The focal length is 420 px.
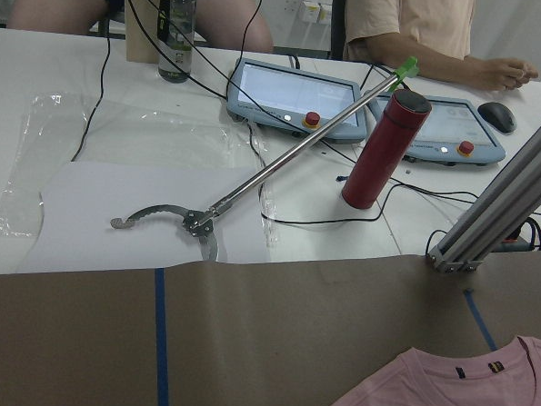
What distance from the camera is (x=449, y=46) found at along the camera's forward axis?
127.0cm

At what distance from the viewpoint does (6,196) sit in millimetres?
646

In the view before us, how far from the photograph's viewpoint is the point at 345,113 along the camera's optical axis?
0.858 m

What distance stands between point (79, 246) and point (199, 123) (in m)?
0.350

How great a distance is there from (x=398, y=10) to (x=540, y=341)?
980 mm

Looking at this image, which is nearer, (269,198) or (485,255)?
(485,255)

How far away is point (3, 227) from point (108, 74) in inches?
16.13

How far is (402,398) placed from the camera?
45.7 cm

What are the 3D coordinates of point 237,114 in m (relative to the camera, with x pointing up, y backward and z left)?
(0.184, -0.882, 0.068)

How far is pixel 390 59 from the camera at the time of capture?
117.2cm

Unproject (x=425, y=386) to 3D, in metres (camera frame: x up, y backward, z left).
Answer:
(-0.205, -0.471, -0.172)

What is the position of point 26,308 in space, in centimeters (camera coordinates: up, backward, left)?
(-10.8, -43.1, 24.9)

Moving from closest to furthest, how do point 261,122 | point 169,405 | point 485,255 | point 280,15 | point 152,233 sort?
point 169,405
point 485,255
point 152,233
point 261,122
point 280,15

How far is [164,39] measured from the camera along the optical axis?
2.745ft

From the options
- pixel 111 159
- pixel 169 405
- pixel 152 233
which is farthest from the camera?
pixel 111 159

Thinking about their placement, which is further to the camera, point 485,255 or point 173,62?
point 173,62

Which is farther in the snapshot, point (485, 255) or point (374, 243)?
point (374, 243)

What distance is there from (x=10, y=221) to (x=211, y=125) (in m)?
0.392

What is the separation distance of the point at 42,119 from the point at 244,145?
14.40 inches

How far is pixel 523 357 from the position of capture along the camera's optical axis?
1.723 feet

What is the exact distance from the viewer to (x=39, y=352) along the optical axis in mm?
406

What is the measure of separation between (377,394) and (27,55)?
2.940 feet

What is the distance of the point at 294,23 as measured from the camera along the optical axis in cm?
237.1
